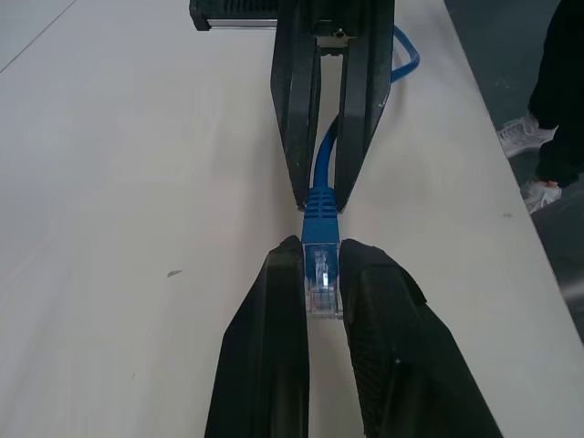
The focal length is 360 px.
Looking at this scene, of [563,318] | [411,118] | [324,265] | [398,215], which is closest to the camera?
[324,265]

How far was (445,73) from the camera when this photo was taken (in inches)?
9.20

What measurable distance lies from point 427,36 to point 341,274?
24.2 centimetres

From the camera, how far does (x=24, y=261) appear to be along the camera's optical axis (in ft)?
0.602

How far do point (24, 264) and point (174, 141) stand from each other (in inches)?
4.13

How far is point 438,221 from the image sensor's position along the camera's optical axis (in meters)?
0.169

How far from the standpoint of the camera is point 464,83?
0.742ft

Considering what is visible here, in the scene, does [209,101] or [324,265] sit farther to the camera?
[209,101]

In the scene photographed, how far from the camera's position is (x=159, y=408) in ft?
0.436

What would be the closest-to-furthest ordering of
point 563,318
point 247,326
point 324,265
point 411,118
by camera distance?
point 247,326, point 324,265, point 563,318, point 411,118

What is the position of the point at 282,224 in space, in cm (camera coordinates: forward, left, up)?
(17.6, 0.4, -0.2)

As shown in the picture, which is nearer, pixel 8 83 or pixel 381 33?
pixel 381 33

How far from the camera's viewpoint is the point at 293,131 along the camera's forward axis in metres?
0.107

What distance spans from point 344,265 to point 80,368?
0.125 meters

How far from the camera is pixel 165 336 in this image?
149mm

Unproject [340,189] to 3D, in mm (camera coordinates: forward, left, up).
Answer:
(110, -15, 10)

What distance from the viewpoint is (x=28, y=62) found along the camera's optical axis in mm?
317

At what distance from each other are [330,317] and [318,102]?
0.066m

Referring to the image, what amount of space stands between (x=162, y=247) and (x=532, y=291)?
0.166 meters

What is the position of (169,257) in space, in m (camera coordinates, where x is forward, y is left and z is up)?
(0.173, 0.059, -0.017)

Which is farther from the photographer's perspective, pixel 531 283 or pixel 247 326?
pixel 531 283

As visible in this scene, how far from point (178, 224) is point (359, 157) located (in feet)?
0.370

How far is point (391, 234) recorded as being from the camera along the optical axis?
0.544 feet
